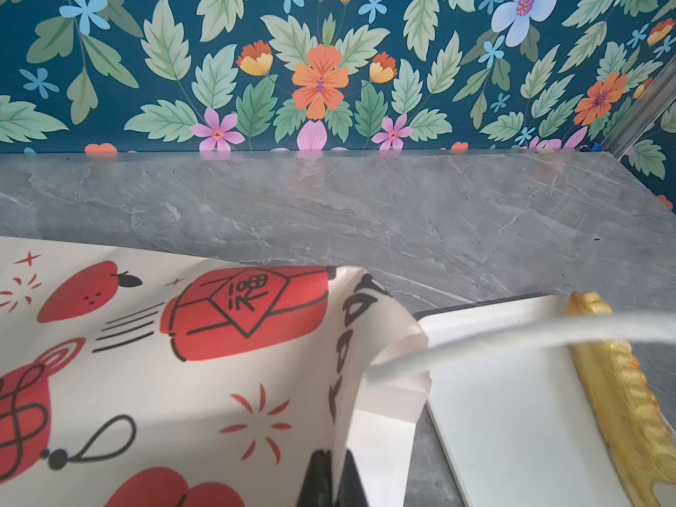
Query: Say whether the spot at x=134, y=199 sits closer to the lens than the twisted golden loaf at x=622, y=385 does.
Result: Nope
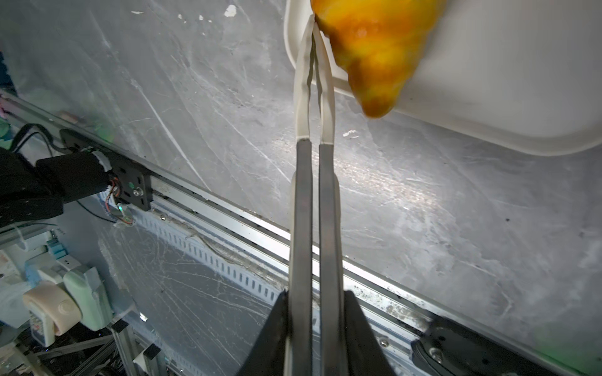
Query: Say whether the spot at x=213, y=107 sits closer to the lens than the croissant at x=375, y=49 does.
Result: Nope
